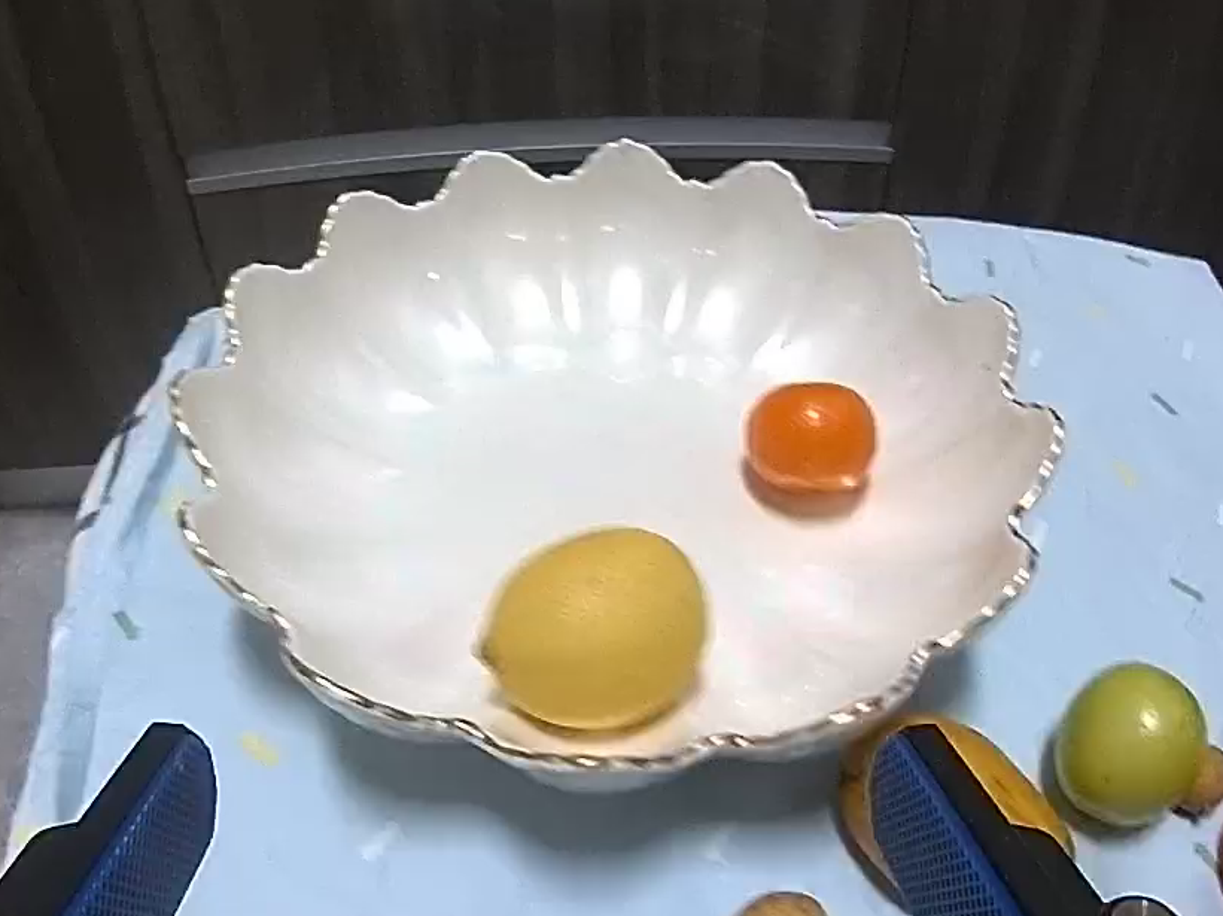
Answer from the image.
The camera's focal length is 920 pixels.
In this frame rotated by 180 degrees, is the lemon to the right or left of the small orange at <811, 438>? Right.
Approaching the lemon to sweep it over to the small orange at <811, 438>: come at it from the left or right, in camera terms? Left.
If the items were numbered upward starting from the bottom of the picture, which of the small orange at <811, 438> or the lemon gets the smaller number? The lemon.
